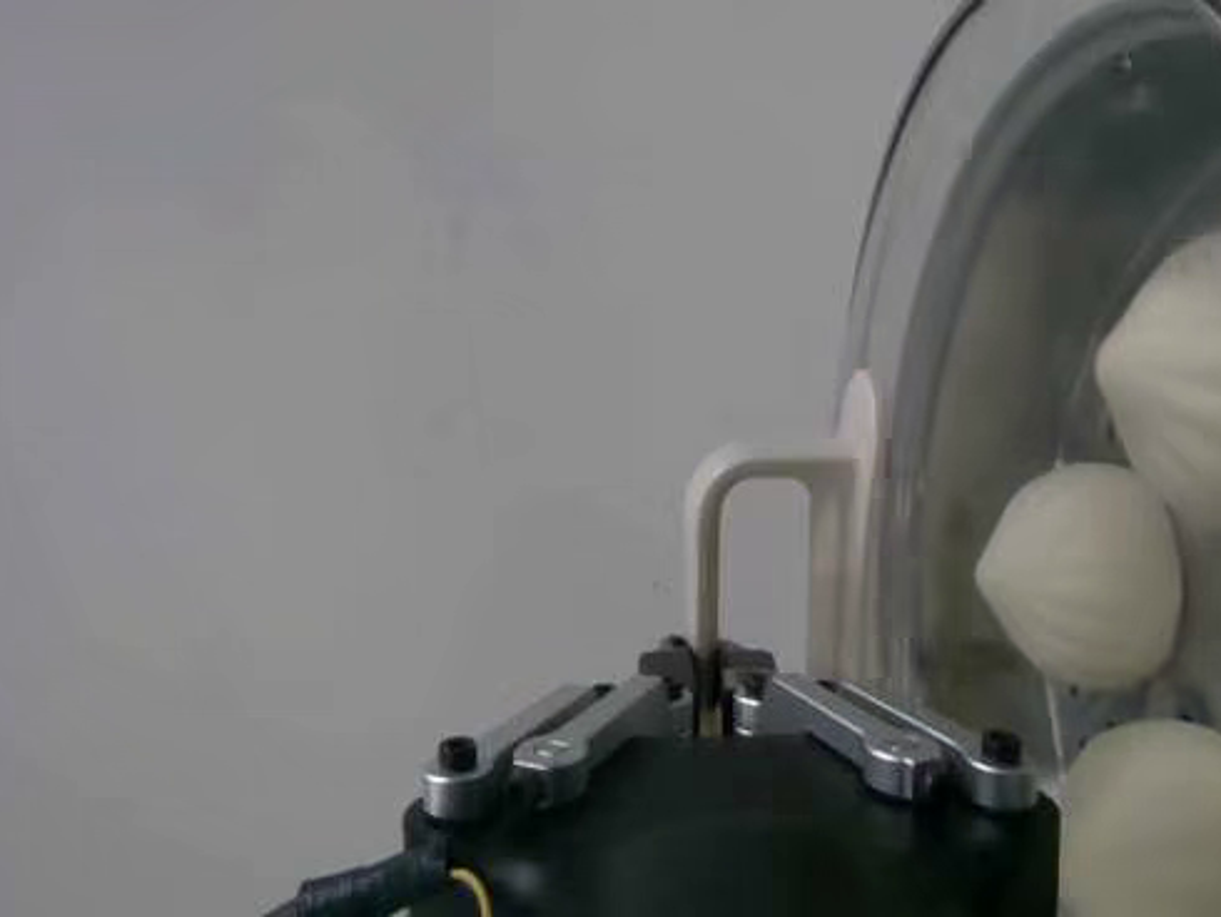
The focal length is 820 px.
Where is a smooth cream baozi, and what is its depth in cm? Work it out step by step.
Position in the image: (1077, 574)
Edge pixels: (1077, 464), (1077, 684)
Span in pixels = 684 - 464 = 220 px
Physical span ≈ 7.4 cm
Distance from the camera = focal length × physical span / span in pixels = 820 × 7.4 / 220 = 27.6 cm
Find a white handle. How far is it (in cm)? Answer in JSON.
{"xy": [833, 467], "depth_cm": 23.2}
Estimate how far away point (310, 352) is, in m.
0.525
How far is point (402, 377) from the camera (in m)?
0.525
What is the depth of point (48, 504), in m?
0.541
